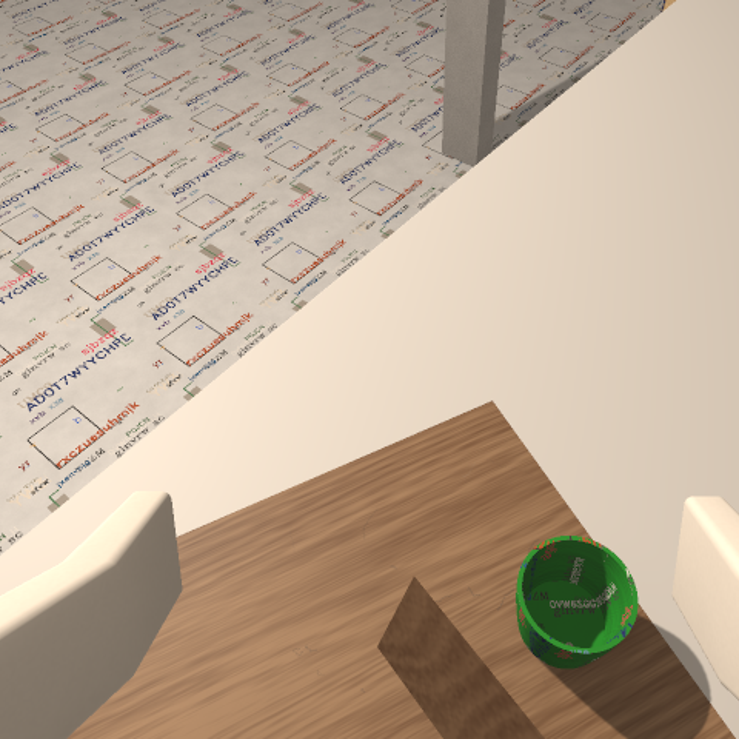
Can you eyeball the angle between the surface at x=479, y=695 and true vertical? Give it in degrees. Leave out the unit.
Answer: 24
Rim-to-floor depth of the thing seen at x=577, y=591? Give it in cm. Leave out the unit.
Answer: 3.7
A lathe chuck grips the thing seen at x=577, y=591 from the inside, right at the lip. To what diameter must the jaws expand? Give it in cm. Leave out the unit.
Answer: 4.8
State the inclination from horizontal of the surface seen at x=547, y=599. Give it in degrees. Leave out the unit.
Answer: 0
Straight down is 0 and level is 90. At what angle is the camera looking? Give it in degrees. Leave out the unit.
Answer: 39
